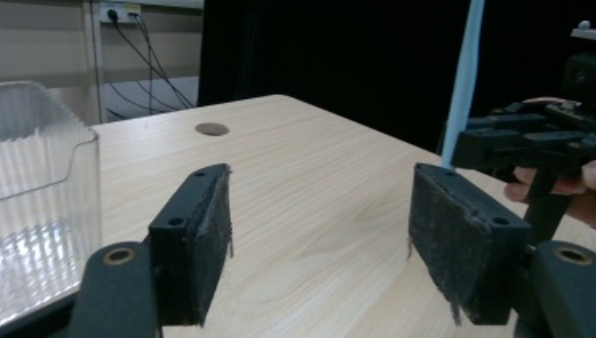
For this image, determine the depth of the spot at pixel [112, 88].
1972mm

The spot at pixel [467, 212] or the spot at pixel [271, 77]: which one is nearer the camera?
the spot at pixel [467, 212]

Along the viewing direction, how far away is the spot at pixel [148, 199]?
333mm

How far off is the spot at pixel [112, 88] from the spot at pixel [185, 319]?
2221mm

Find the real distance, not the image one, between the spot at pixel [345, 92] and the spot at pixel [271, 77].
396mm

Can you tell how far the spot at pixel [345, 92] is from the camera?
1264mm

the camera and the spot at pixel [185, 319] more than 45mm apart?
yes

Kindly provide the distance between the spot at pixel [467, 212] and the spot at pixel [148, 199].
316mm

